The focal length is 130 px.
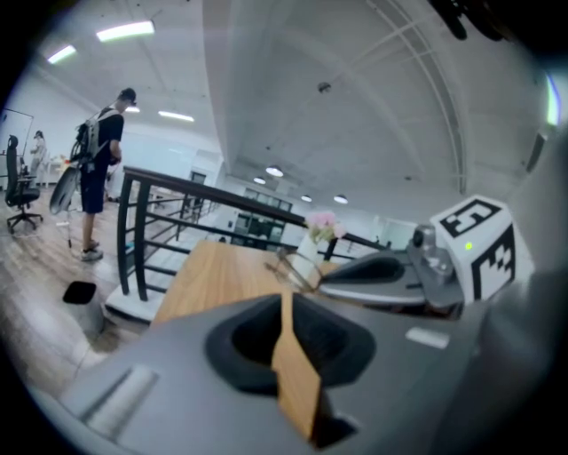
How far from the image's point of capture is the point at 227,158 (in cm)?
375.2

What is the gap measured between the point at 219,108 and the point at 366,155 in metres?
3.881

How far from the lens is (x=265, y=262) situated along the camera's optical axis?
0.605 metres

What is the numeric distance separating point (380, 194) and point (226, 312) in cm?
678.5

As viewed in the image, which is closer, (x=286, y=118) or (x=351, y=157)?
(x=286, y=118)

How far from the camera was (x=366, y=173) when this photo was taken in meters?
4.200

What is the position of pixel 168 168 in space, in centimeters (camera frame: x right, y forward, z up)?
(-365.1, 318.6, 183.1)

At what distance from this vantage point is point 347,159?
12.443ft

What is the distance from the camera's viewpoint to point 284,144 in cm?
384.3

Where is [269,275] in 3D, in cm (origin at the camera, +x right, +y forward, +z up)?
(-6.0, 49.4, -18.9)

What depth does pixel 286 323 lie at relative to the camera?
282 mm

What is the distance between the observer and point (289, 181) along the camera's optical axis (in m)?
6.357

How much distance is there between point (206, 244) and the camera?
56.0 centimetres

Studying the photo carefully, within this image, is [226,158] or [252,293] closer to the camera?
[252,293]

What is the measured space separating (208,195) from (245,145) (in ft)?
15.137

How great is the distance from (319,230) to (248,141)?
4787 mm

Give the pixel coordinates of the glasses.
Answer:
(288,266)

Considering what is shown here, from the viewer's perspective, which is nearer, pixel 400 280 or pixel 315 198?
pixel 400 280
